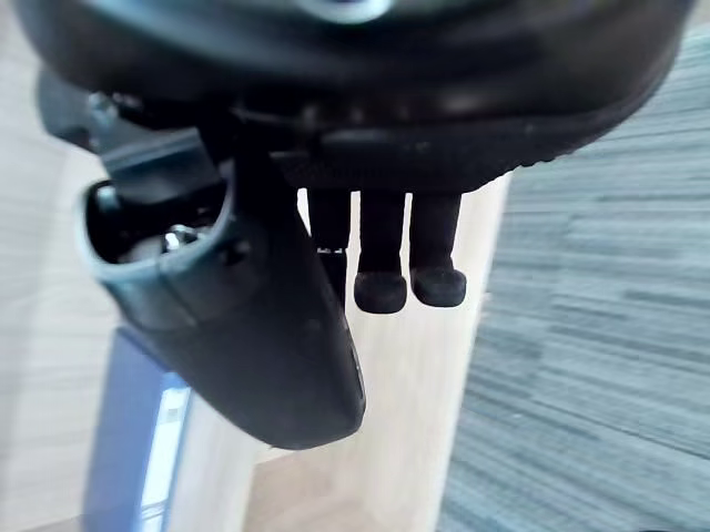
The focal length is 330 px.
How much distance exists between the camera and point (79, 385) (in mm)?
524

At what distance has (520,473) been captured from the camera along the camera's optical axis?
58.1 centimetres

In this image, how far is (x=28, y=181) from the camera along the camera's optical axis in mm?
450

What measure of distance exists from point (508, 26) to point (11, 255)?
25.22 inches

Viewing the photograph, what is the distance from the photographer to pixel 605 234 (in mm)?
532

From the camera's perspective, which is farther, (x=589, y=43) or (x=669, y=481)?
(x=669, y=481)

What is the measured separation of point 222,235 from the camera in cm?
4.6

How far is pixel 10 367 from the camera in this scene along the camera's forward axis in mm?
462

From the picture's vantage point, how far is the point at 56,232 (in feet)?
1.57

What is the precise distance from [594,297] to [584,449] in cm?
23.8

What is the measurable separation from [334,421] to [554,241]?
0.61 m

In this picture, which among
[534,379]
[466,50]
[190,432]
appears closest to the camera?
[466,50]

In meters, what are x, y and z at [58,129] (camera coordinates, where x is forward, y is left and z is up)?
(0.048, 0.044, 0.020)

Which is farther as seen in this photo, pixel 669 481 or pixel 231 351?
pixel 669 481

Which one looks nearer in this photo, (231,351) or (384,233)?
(231,351)

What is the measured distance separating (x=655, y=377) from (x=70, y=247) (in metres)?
0.87

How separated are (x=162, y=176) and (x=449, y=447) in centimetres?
70.1

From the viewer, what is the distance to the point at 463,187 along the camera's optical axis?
0.09m

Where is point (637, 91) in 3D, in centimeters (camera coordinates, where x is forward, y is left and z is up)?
(5.1, -4.2, 2.7)

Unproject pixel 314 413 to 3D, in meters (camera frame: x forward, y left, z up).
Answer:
(0.073, 0.010, -0.032)

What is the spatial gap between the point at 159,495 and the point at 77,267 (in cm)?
34.6

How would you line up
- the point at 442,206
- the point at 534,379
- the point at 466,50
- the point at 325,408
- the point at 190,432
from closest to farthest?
the point at 466,50 → the point at 325,408 → the point at 442,206 → the point at 190,432 → the point at 534,379

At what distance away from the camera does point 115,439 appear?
0.48 m
